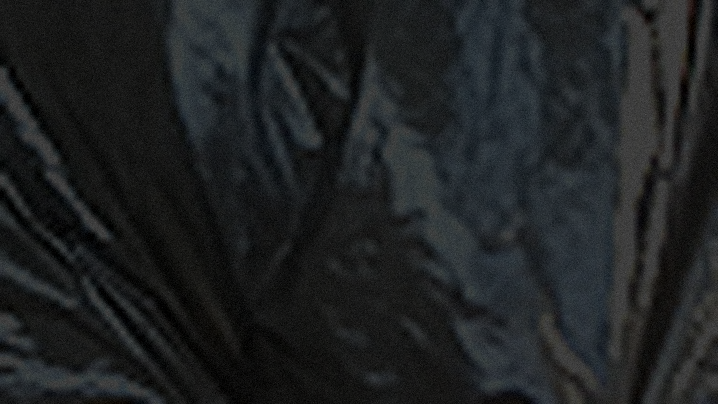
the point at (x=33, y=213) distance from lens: 14.1 centimeters.
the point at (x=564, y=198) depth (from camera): 12.1 centimeters.
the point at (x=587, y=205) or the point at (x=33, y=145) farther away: The point at (x=33, y=145).
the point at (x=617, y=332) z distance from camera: 12.0 centimeters.
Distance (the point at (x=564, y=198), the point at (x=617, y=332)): 2.5 centimeters.
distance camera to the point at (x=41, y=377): 13.4 centimeters.
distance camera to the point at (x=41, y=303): 13.6 centimeters.
